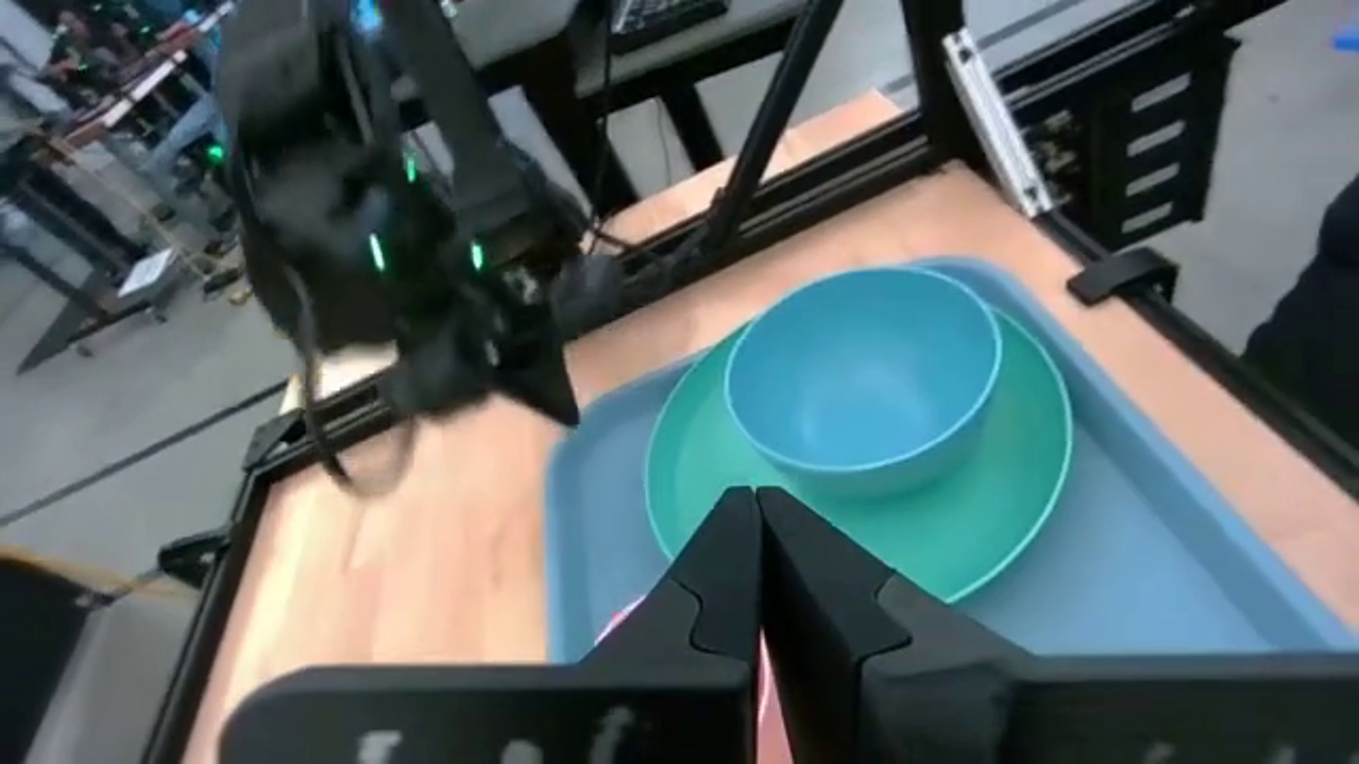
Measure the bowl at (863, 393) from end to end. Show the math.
True size ~ 14.2 cm
Edge pixels: (725, 382), (994, 382)
Apparent size = 994 - 725 = 269 px
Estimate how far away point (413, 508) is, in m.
0.56
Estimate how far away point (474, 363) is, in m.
0.38
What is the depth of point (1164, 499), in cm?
33.3
